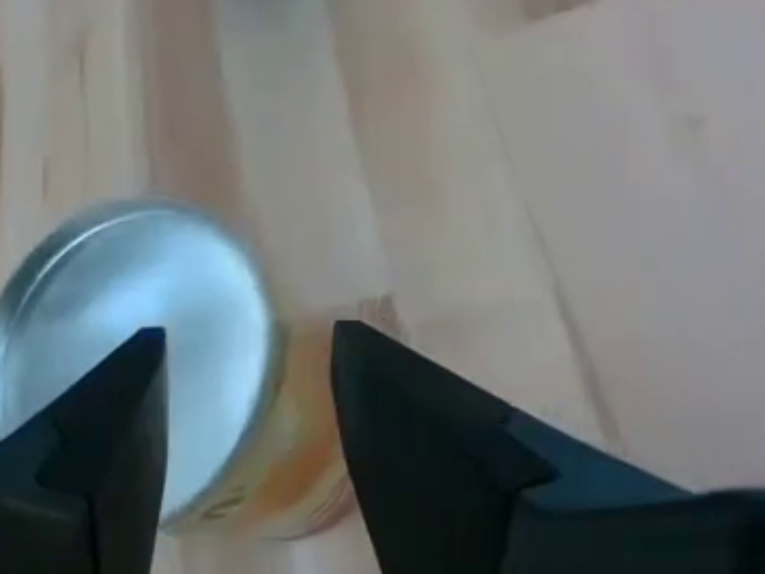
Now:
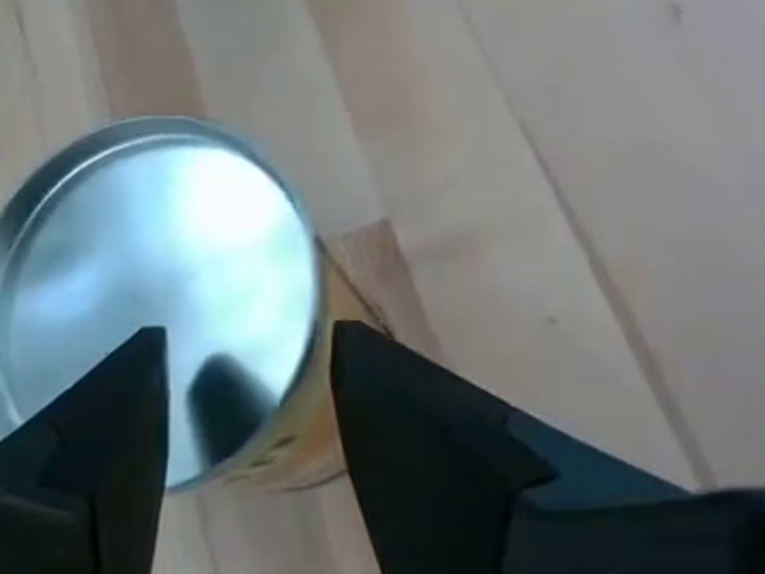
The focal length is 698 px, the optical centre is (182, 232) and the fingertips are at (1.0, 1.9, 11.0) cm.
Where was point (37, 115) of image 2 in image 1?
[84, 162]
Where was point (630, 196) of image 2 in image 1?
[628, 303]
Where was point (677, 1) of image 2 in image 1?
[697, 114]
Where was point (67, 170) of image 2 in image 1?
[79, 234]
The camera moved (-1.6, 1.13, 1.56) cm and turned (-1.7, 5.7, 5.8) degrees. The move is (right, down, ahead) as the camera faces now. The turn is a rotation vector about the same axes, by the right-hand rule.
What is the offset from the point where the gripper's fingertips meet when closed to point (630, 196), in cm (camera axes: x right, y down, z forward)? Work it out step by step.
Match in image 1: (628, 303)
Lens distortion: small
Without the rotation = (628, 303) rotated by (1.7, -5.7, -5.8) degrees = (539, 239)
Shift in x = 539 - 630 = -91 px
Pixels from centre = 539 - 182 = 357 px
Depth = (focal length × move right - pixels from centre × move ahead) / shift = (698 × (-1.6) - 357 × 1.56) / (-91) = (-1116.8 - 556.92) / (-91) = -1673.72 / (-91) = 18.4 cm
Right of the camera = (x - centre x) × depth / focal length = (630 - 182) × 18.4 / 698 = 11.8 cm
Down from the camera = (y - centre y) × depth / focal length = (196 - 232) × 18.4 / 698 = -0.9 cm
Offset = (right, down, depth) - fingertips = (11.8, -0.9, 18.4) - (1.0, 1.9, 11.0) = (10.8, -2.8, 7.4) cm
Between the fingers? no
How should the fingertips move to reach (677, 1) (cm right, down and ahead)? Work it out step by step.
Match in image 1: (697, 114)
Lens distortion: small
Without the rotation = (697, 114) rotated by (1.7, -5.7, -5.8) degrees = (585, 56)
Shift in x = 585 - 677 = -92 px
Pixels from centre = 585 - 182 = 403 px
Depth = (focal length × move right - pixels from centre × move ahead) / shift = (698 × (-1.6) - 403 × 1.56) / (-92) = (-1116.8 - 628.68) / (-92) = -1745.48 / (-92) = 19.0 cm
Right of the camera ≈ 13.7 cm
Down from the camera ≈ -6.4 cm
Offset = (right, down, depth) - fingertips = (13.7, -6.4, 19.0) - (1.0, 1.9, 11.0) = (12.7, -8.3, 8.0) cm
Between the fingers? no
